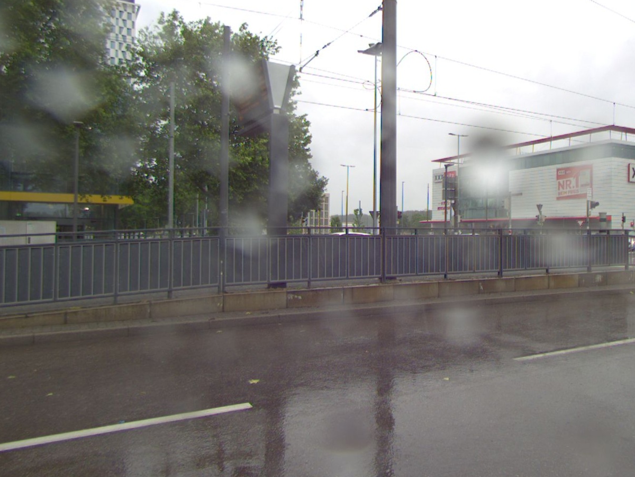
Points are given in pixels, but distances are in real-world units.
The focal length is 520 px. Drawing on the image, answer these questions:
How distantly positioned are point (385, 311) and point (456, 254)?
2.42 m

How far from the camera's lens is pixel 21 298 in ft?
22.8

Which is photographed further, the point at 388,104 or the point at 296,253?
the point at 388,104

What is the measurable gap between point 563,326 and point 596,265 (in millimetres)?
2005

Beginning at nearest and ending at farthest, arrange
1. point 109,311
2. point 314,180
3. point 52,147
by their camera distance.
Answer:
point 109,311 < point 52,147 < point 314,180

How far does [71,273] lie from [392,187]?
213 inches

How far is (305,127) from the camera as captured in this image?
39776 millimetres

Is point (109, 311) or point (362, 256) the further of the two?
point (362, 256)

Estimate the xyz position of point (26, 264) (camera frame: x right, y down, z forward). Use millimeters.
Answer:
(-3623, 301, 7011)

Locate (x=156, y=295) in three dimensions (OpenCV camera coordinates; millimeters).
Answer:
(-2220, 763, 7619)

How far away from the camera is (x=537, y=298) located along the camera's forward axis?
9914 millimetres

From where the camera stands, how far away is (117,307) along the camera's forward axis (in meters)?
7.33

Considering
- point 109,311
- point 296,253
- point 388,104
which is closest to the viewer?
point 109,311

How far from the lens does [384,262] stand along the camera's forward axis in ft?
30.3

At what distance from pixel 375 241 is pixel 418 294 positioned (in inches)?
48.4

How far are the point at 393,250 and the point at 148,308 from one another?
13.7 ft

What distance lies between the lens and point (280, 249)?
27.6 ft

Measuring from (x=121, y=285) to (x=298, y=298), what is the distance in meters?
2.55

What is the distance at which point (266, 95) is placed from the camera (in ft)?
28.1

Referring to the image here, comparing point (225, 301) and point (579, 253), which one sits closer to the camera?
point (225, 301)

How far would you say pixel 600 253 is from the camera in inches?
465

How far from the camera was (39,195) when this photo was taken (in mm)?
50158

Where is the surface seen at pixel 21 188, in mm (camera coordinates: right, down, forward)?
(-26137, -4314, 49650)
